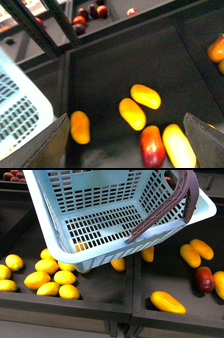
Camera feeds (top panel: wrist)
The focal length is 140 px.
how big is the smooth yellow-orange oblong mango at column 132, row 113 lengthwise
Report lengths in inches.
4.5
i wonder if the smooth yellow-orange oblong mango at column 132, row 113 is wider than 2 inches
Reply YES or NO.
YES
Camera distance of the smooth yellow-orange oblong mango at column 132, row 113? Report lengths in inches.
17.7
